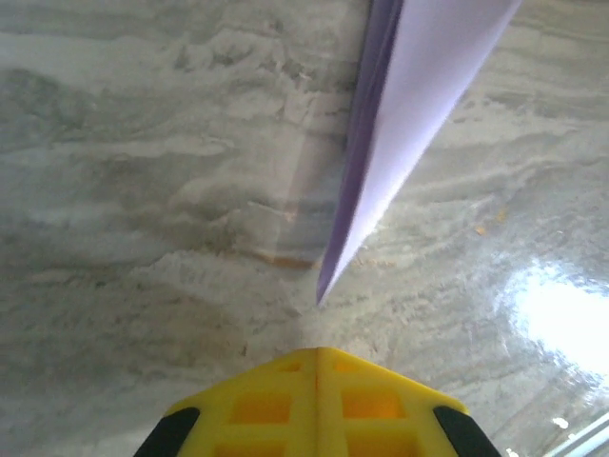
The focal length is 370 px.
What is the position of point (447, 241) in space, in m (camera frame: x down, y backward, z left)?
(0.003, -0.102, -0.038)

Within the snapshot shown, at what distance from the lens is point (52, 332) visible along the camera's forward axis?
69 millimetres

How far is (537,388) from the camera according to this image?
6.45 inches

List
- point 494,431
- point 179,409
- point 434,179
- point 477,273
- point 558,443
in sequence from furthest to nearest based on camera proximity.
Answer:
point 558,443, point 494,431, point 477,273, point 434,179, point 179,409

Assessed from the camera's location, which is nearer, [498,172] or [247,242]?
[247,242]

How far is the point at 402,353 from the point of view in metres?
0.11

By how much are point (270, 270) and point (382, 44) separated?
0.05 meters

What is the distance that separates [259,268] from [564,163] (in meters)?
0.10

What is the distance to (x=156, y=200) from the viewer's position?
0.07 meters

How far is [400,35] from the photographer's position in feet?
0.24

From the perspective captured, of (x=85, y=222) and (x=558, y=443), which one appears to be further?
(x=558, y=443)

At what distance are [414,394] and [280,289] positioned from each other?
3.6cm

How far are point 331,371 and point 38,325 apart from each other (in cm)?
5.6

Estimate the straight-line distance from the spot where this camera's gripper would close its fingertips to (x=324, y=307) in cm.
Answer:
1.6

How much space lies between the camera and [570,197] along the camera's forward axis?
0.12 metres

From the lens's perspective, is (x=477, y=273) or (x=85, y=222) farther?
(x=477, y=273)

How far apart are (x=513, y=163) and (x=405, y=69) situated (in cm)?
4.4

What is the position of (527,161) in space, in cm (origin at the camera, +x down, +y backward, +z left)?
(-1.9, -10.2, -6.0)

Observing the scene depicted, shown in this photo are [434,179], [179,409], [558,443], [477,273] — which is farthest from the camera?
[558,443]

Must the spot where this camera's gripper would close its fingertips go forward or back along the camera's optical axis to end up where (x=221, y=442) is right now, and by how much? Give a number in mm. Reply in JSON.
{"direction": "back", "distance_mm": 36}

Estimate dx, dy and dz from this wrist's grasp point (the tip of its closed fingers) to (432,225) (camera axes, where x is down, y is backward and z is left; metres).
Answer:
(-0.036, -0.004, -0.031)

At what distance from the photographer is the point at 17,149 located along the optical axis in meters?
0.06

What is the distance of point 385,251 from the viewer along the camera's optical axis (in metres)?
0.09

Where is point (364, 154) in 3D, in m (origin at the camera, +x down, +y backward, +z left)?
(-0.016, -0.080, -0.012)

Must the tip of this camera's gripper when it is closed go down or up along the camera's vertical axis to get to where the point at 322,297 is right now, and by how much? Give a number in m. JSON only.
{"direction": "up", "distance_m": 0.018}

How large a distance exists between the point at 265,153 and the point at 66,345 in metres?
0.05

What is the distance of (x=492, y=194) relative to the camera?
0.10 meters
